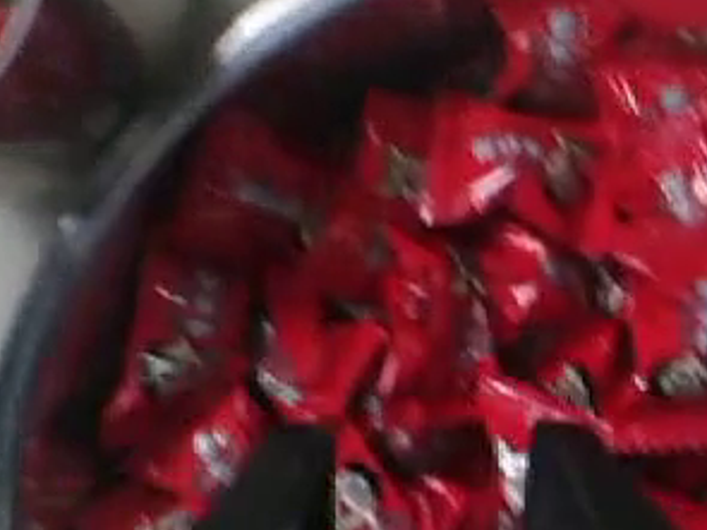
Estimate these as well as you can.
Relative to the camera, the point at <631, 334> sits at a depth of 20.8 cm.
The camera is separated from the point at <334, 384> by 22.3 cm.
distance from the point at <5, 260> to the point at <535, 485> is roughly 17.8 cm
The estimated distance from the point at <482, 437> to the point at <188, 315> is 6.0 cm.
The z-distance from the camera to the point at <188, 315> is 22.9 cm.
The point at <631, 334> and the point at <363, 241> are 5.5 cm apart.
Relative to the camera, the point at <5, 260> sits at a depth of 25.9 cm.
